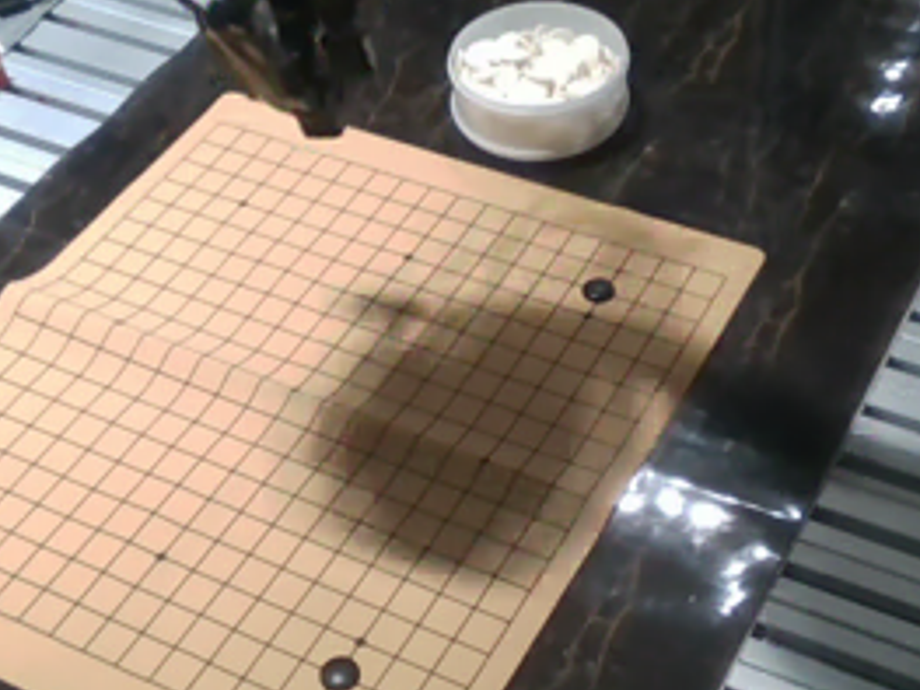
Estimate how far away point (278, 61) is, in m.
0.760
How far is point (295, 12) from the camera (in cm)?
76.8
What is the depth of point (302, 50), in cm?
78.2
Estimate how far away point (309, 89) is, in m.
0.800
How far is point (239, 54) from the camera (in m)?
0.750
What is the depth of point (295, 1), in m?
0.765
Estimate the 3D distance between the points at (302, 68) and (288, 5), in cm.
3.0
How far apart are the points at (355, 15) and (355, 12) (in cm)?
0.2
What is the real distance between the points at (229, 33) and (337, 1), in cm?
10.6
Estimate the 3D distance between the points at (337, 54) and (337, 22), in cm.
2.2
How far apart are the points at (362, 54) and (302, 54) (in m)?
0.074
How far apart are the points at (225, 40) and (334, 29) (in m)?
0.111
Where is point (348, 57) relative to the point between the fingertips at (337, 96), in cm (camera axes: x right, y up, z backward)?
0.4, 2.3, -1.2
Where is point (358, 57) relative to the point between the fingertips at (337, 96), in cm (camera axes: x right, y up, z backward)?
1.0, 2.2, -0.9
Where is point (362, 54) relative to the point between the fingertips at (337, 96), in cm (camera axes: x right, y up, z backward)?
1.2, 2.4, -0.7
